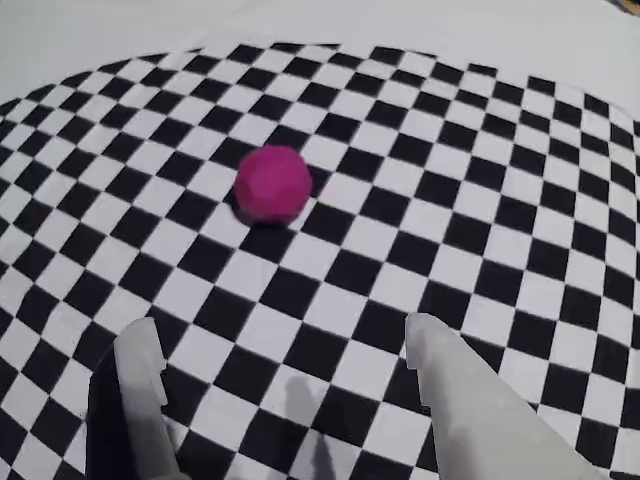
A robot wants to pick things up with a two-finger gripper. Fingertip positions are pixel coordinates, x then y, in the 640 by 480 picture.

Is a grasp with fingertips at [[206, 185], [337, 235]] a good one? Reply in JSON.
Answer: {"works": true}

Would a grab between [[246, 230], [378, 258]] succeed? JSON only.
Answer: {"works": false, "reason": "finger_hits_object"}

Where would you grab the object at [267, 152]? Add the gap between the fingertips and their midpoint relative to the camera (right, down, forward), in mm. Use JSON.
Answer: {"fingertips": [[212, 212], [332, 186]], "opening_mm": 56, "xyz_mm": [-38, -16, 242]}

